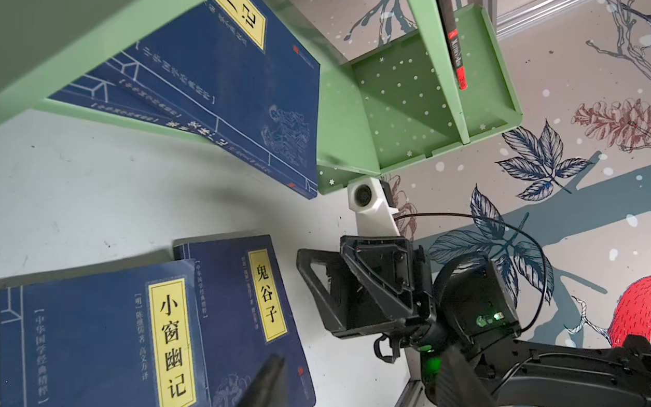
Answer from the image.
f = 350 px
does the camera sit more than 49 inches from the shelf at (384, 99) nope
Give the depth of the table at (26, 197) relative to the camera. 9.9 inches
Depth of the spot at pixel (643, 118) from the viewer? 26.3 inches
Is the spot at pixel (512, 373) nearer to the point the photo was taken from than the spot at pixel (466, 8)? yep
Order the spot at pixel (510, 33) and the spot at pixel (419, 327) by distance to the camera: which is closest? the spot at pixel (419, 327)
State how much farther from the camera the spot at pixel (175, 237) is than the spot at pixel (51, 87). 8.3 inches
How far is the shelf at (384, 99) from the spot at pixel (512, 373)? 16.0 inches
